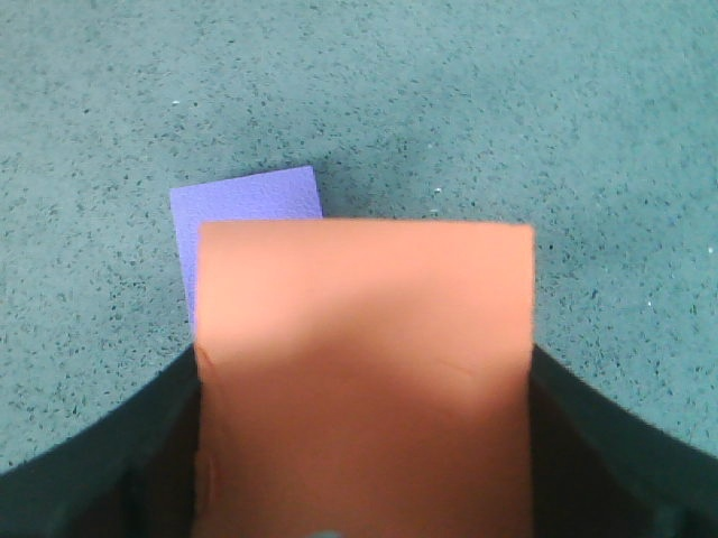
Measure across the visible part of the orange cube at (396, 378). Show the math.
Physical size ~ 5.8 cm
Opposite edges: (200, 377), (527, 379)
Apparent size = sqrt((527 - 200)**2 + (379 - 377)**2) = 327 px
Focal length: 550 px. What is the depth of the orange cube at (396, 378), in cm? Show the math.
Distance from the camera = focal length * physical size / apparent size = 550 * 5.8 / 327 = 9.8 cm
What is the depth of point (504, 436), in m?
0.098
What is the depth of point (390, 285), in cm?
9.9
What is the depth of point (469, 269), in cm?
10.0
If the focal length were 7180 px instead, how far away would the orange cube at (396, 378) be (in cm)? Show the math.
Distance from the camera = focal length * physical size / apparent size = 7180 * 5.8 / 327 = 127.4 cm
